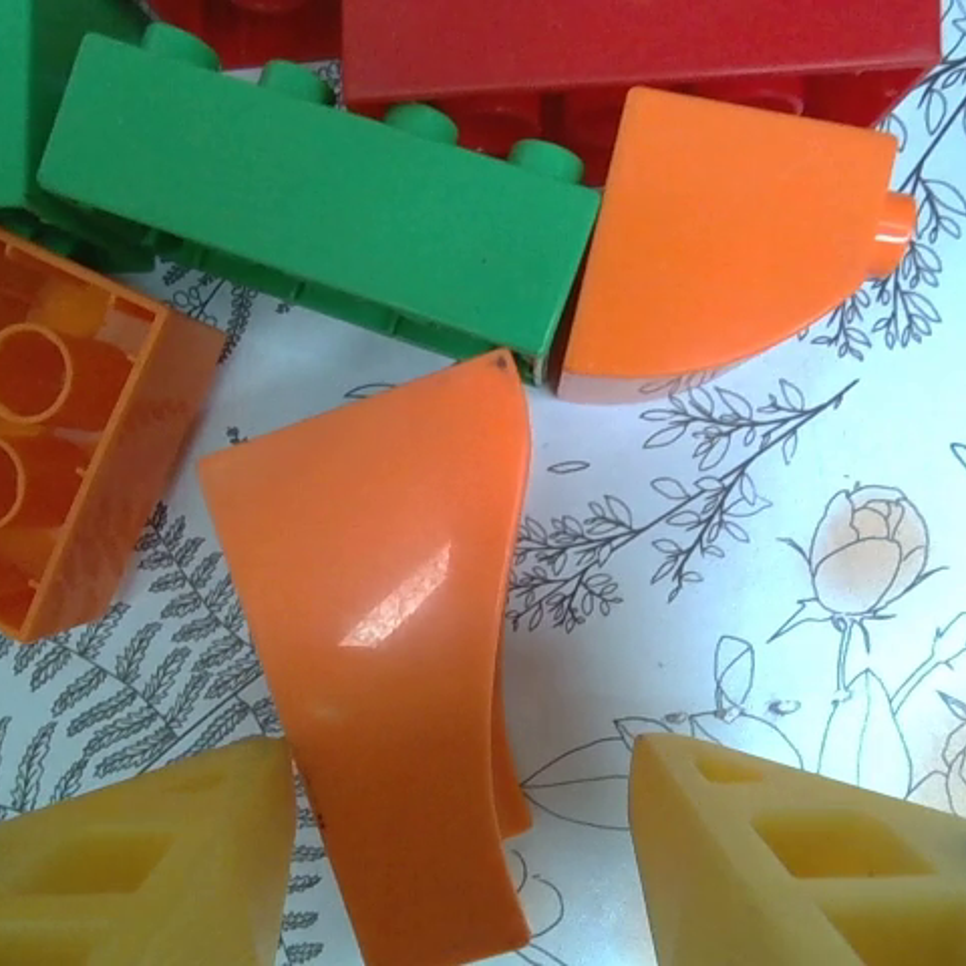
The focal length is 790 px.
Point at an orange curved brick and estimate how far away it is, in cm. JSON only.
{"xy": [747, 216], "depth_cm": 8.3}
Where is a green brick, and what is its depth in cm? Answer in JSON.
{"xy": [443, 246], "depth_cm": 8.6}
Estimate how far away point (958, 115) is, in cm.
10.9
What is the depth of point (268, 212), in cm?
8.8
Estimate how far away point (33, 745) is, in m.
0.126
